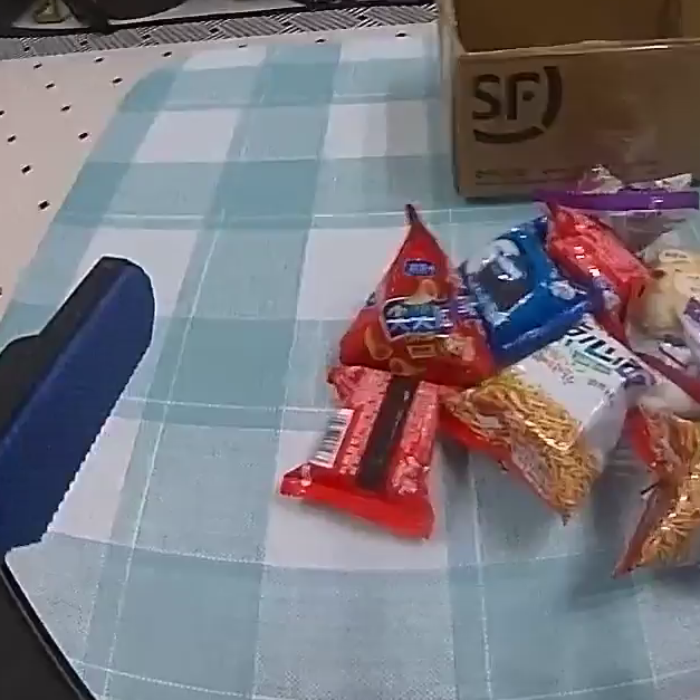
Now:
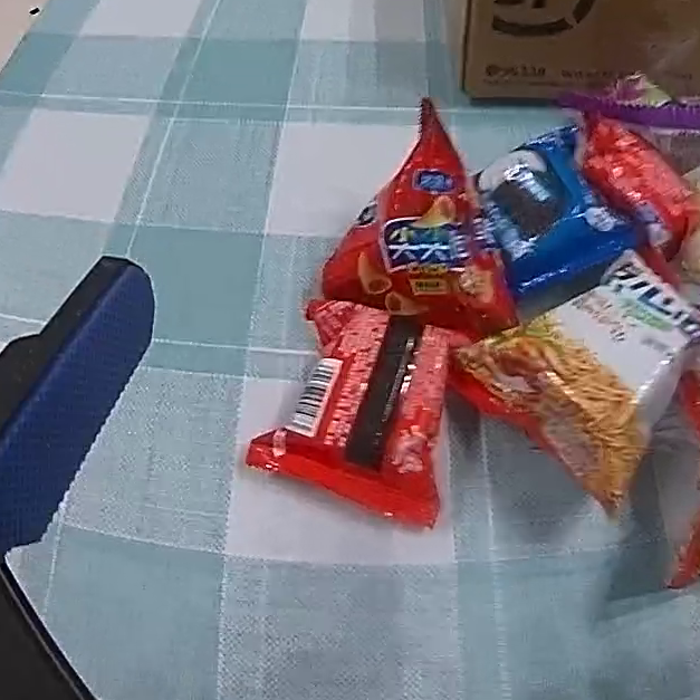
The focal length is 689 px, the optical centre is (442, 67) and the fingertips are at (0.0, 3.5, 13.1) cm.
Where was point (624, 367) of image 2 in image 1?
[572, 404]
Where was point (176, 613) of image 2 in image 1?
[221, 610]
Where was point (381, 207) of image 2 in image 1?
[381, 291]
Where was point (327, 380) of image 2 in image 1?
[342, 425]
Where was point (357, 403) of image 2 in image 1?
[365, 441]
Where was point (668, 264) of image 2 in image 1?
[620, 322]
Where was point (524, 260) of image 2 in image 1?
[502, 327]
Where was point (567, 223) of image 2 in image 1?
[536, 296]
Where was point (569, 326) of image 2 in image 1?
[529, 374]
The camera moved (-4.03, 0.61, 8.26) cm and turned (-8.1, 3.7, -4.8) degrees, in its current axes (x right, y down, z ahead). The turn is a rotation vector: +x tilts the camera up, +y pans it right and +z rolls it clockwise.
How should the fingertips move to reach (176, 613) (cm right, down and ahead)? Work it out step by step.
Match in image 1: (221, 610)
Lens distortion: large, but it has little effect on this depth
Corrected for the turn = (221, 610) rotated by (8.1, -3.7, 4.8) degrees = (156, 458)
Disparity in y = 458 − 613 = -155 px
Pixels from centre = 458 − 67 = 391 px
Depth = (focal length × move down − pixels from centre × move ahead) / disparity = (689 × 0.61 − 391 × 8.26) / (-155) = (420.29 − 3229.66) / (-155) = -2809.37 / (-155) = 18.1 cm
Right of the camera ≈ -9.9 cm
Down from the camera ≈ 20.4 cm
From the fingertips = (right, down, depth) − fingertips = (-9.9, 20.4, 18.1) − (0.0, 3.5, 13.1) = (-9.9, 16.9, 5.0) cm
Between the fingers? no
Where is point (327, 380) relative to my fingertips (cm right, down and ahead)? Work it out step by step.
Match in image 1: (342, 425)
Lens distortion: too large to triangulate
Depth ≈ 25.4 cm
Right of the camera ≈ -4.6 cm
Down from the camera ≈ 12.6 cm
From the fingertips = (right, down, depth) − fingertips = (-4.6, 12.6, 25.4) − (0.0, 3.5, 13.1) = (-4.6, 9.1, 12.3) cm
Between the fingers? no
